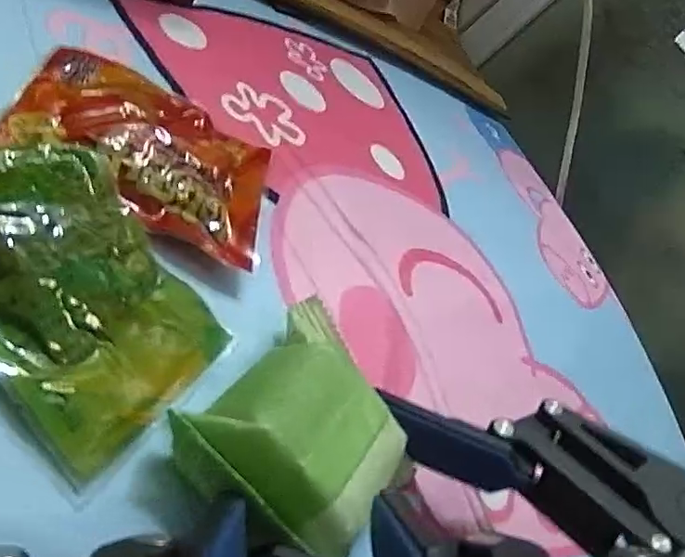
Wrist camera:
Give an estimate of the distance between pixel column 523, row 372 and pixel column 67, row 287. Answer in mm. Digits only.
230

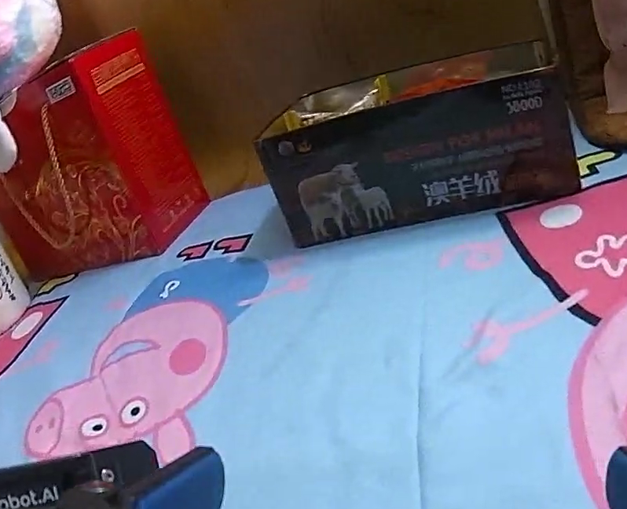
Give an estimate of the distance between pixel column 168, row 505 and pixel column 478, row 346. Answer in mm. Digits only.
186

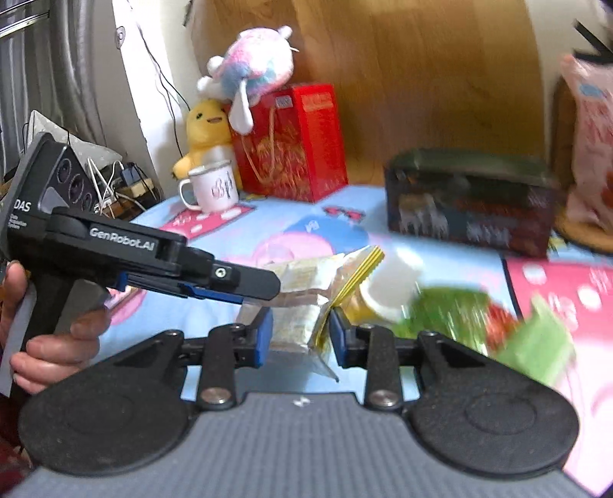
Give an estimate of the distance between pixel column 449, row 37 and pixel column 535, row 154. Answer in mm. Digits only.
222

